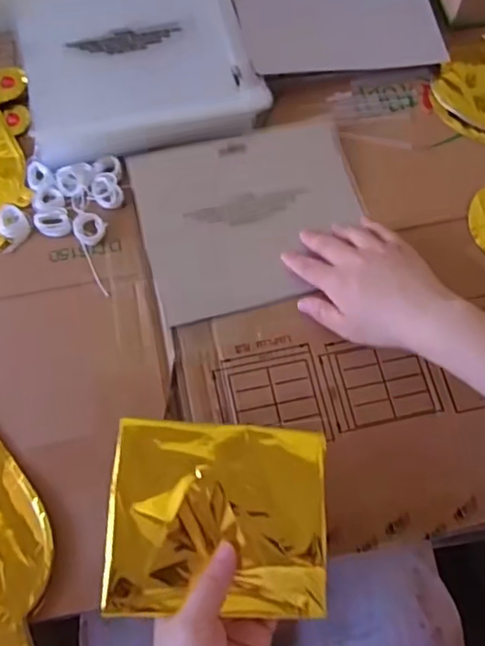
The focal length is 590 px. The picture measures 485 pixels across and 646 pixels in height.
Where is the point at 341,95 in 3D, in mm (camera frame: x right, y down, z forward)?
(99, -229, 588)

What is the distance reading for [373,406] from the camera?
0.480m

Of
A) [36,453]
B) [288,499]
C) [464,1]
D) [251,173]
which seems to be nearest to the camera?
[288,499]

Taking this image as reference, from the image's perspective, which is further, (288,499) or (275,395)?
(275,395)

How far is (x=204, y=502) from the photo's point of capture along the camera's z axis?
395 mm

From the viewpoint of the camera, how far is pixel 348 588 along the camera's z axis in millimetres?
558

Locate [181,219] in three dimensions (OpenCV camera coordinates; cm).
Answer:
(-5.4, -9.3, 52.4)

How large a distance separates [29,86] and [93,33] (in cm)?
9.4

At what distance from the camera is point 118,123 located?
0.560m

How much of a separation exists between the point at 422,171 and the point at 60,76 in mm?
363

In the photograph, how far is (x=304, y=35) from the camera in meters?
0.610

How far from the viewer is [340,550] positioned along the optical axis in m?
0.449

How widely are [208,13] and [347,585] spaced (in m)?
0.579

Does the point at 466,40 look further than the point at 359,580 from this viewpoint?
Yes

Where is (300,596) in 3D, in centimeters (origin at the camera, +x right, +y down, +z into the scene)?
(3.6, 17.3, 38.6)

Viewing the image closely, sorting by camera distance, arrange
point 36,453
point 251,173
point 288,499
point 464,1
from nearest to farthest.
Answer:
point 288,499, point 36,453, point 251,173, point 464,1

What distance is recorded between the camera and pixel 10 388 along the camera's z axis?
0.475 meters

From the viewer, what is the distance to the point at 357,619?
0.554 m

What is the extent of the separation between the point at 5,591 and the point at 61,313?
21.1cm

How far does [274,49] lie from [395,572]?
52.2 centimetres

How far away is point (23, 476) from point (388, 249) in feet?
1.073

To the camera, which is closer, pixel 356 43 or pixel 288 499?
pixel 288 499

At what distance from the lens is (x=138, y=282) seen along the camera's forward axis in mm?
513
